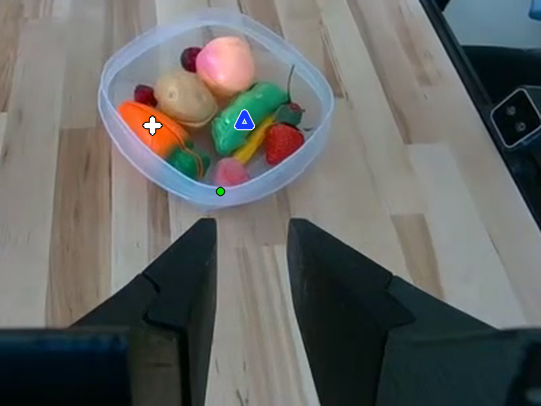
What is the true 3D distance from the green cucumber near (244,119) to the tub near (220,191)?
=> 66mm
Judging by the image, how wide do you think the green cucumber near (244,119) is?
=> 29mm
